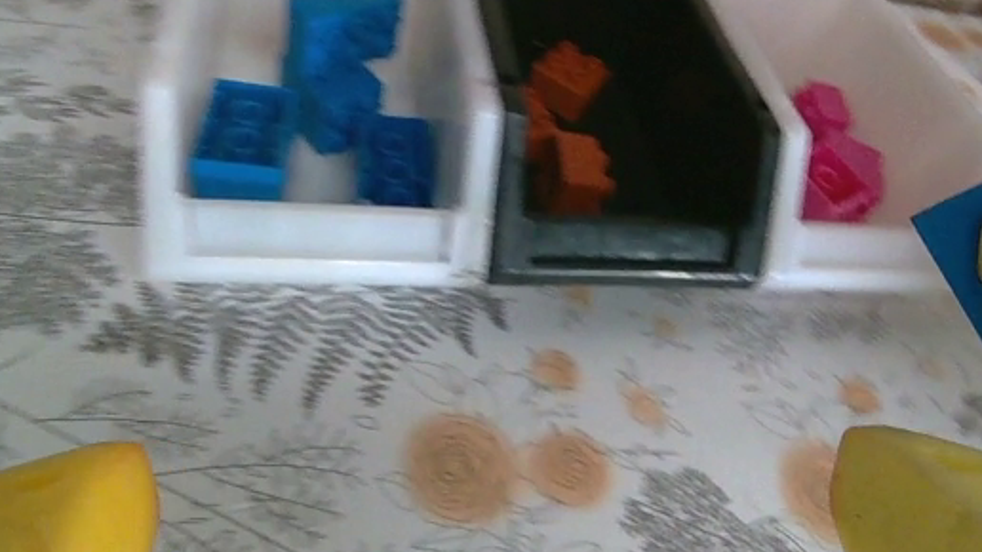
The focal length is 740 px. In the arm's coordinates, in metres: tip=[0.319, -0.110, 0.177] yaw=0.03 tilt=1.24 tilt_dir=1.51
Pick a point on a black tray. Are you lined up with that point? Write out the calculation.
Black tray: pixel (689, 134)
Spot straight below the gripper: below the picture
Gap right in the picture: about 0.129 m
Gap up in the picture: about 0.228 m
Picture right, in the arm's axes = (cos(yaw), sin(yaw)) = (cos(0.03), sin(0.03)) = (1.000, 0.030)
Picture up, in the arm's axes = (-sin(yaw), cos(yaw)) = (-0.030, 1.000)
Move = gap right * picture right + gap up * picture up = 0.129 * (1.000, 0.030) + 0.228 * (-0.030, 1.000) = (0.122, 0.232) m
New position = tip + move = (0.319, -0.110) + (0.122, 0.232) = (0.441, 0.122) m
Distance to move = sqrt(0.122^2 + 0.232^2) = 0.262 m
Lined up (within 0.02 m)? 0.262 >= 0.02, so no
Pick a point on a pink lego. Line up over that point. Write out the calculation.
Pink lego: pixel (821, 103)
Spot straight below the gripper: below the picture
Gap right in the picture: about 0.221 m
Gap up in the picture: about 0.283 m
Picture right, in the arm's axes = (cos(yaw), sin(yaw)) = (cos(0.03), sin(0.03)) = (1.000, 0.030)
Picture up, in the arm's axes = (-sin(yaw), cos(yaw)) = (-0.030, 1.000)
Move = gap right * picture right + gap up * picture up = 0.221 * (1.000, 0.030) + 0.283 * (-0.030, 1.000) = (0.213, 0.290) m
New position = tip + move = (0.319, -0.110) + (0.213, 0.290) = (0.532, 0.180) m
Distance to move = sqrt(0.213^2 + 0.290^2) = 0.360 m
Lined up already (within 0.02 m)? 0.360 >= 0.02, so no
